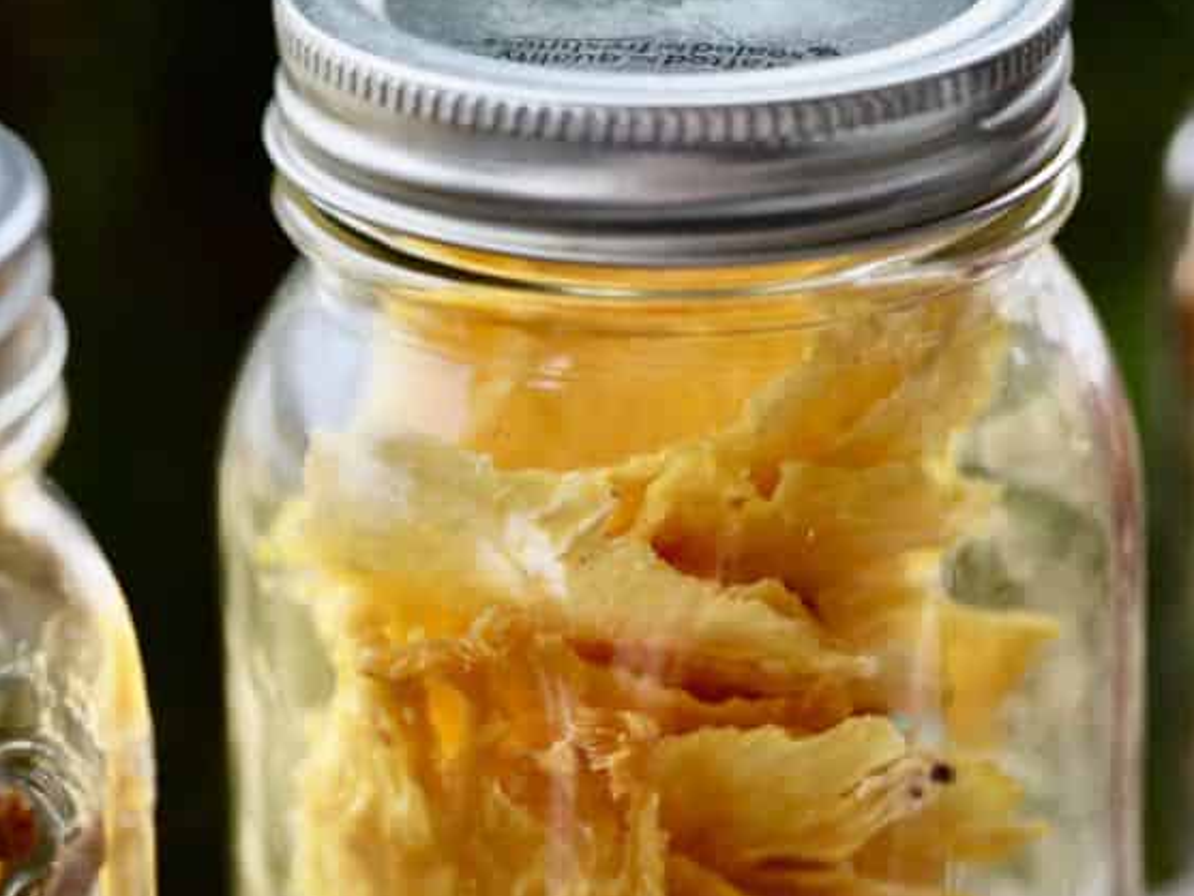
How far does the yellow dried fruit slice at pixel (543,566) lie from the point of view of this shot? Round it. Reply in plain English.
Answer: The distance between the lens and the yellow dried fruit slice at pixel (543,566) is 42 centimetres.
